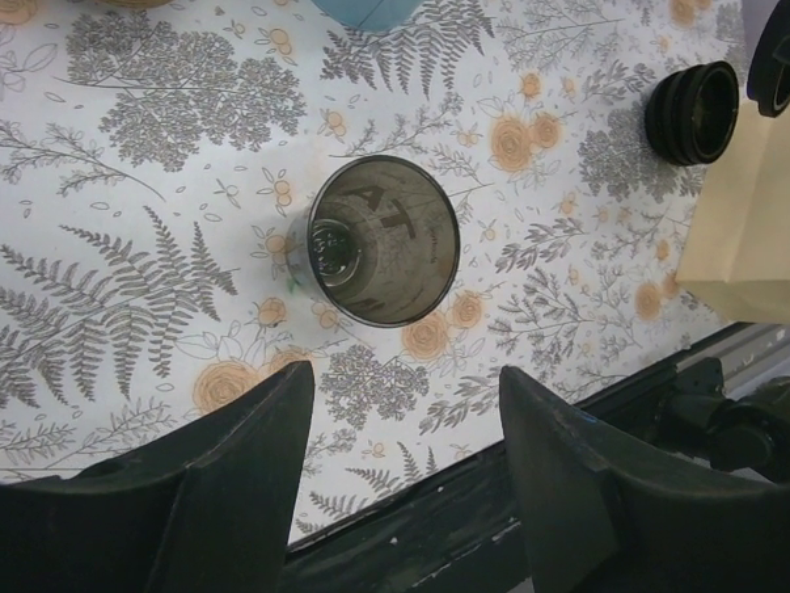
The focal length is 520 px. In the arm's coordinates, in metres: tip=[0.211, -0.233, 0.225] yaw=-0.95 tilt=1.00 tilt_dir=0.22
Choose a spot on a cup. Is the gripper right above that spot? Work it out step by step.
Cup: pixel (374, 251)
Where the gripper would land: (238, 344)
Gap right in the picture ~ 0.085 m
Gap up in the picture ~ 0.064 m
Picture right, in the arm's axes = (cos(yaw), sin(yaw)) = (cos(-0.95), sin(-0.95)) = (0.582, -0.813)
Picture up, in the arm's axes = (-sin(yaw), cos(yaw)) = (0.813, 0.582)
Move = gap right * picture right + gap up * picture up = 0.085 * (0.582, -0.813) + 0.064 * (0.813, 0.582) = (0.102, -0.032) m
Goal = tip + move = (0.211, -0.233) + (0.102, -0.032) = (0.313, -0.265) m
Length of the move = sqrt(0.102**2 + (-0.032)**2) = 0.107 m
Lined up (within 0.02 m)? 0.107 >= 0.02, so no
